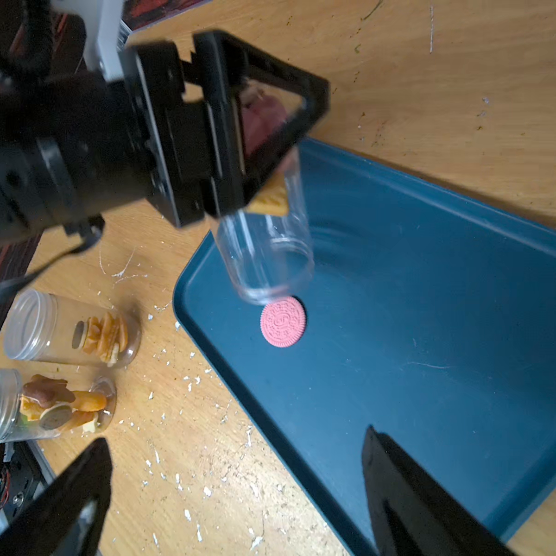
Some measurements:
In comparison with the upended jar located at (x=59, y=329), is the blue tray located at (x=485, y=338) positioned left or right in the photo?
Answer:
Right.
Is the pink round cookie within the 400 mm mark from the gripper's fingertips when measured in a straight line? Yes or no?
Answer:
Yes.
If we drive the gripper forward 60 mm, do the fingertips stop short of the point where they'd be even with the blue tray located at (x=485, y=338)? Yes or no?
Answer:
Yes.
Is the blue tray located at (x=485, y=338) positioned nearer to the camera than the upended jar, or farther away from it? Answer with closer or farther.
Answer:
Closer.
